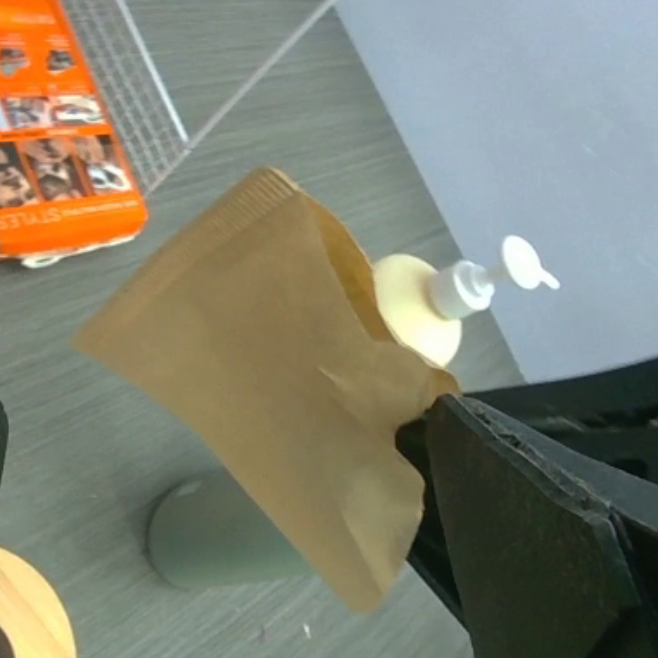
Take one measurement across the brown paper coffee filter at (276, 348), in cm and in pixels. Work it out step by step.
Real size: about 8.2 cm
Edge pixels: (166, 243), (422, 488)
Size in the image = sqrt((422 - 166)^2 + (488 - 243)^2) = 354 px
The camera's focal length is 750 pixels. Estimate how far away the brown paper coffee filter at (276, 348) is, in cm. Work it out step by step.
Depth = focal length * real size / size in the image = 750 * 8.2 / 354 = 17.4 cm
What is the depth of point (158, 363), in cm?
19.3
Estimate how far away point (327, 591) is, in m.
0.485
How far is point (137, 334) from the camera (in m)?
0.192
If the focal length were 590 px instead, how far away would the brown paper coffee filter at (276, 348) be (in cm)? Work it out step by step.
Depth = focal length * real size / size in the image = 590 * 8.2 / 354 = 13.7 cm
